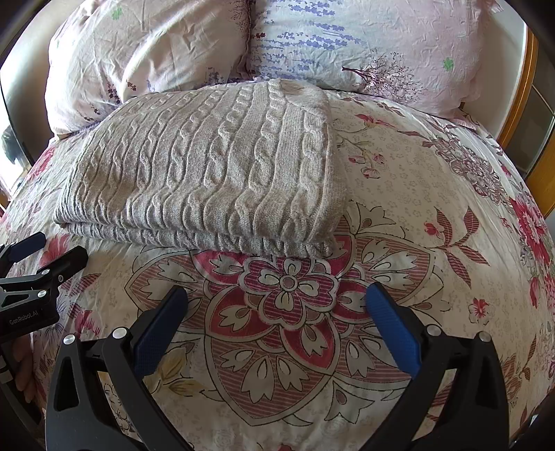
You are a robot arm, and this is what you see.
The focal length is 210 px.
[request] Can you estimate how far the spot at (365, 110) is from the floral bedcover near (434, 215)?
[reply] ~0.181 m
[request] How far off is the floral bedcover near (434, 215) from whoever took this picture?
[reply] About 0.141 m from the camera.
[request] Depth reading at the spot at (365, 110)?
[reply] Maybe 0.244 m.
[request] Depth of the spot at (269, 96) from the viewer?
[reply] The camera is 0.157 m from the spot at (269, 96).
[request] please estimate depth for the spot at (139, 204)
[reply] It's roughly 0.108 m from the lens.
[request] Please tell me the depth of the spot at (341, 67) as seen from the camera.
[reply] 0.239 m or so.
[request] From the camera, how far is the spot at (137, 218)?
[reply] Estimated at 0.108 m.
